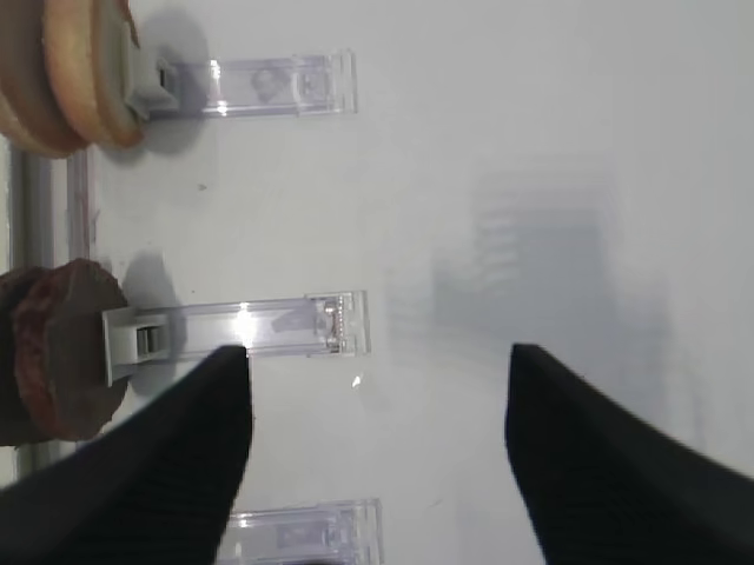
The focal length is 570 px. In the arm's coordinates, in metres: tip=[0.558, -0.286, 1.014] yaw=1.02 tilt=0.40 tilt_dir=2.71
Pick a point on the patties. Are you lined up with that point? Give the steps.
Patties: pixel (59, 353)
Going straight down, the gripper lands at: (395, 311)
Error right in the picture ≈ -0.155 m
Error up in the picture ≈ -0.014 m
Picture right, in the arm's axes = (cos(yaw), sin(yaw)) = (cos(1.02), sin(1.02)) = (0.523, 0.852)
Picture up, in the arm's axes = (-sin(yaw), cos(yaw)) = (-0.852, 0.523)
Move = error right * picture right + error up * picture up = -0.155 * (0.523, 0.852) + (-0.014) * (-0.852, 0.523) = (-0.069, -0.139) m
Goal = tip + move = (0.558, -0.286) + (-0.069, -0.139) = (0.489, -0.425) m
Distance to move = sqrt((-0.069)^2 + (-0.139)^2) = 0.155 m
Lined up (within 0.02 m)? 0.155 >= 0.02, so no
